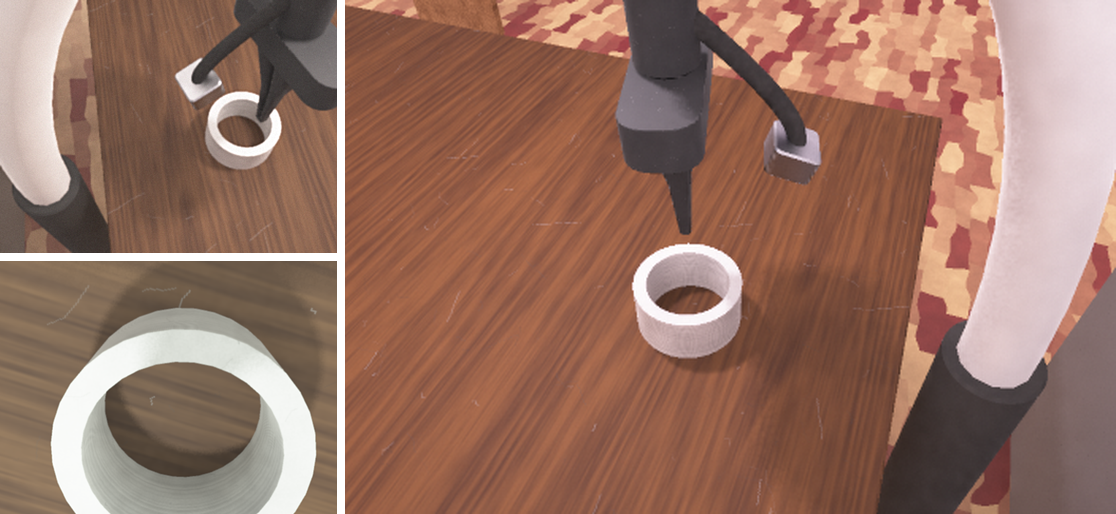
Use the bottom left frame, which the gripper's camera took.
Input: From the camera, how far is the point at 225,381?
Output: about 19.1 cm
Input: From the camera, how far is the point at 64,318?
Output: about 18.3 cm
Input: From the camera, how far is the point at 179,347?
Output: about 13.7 cm
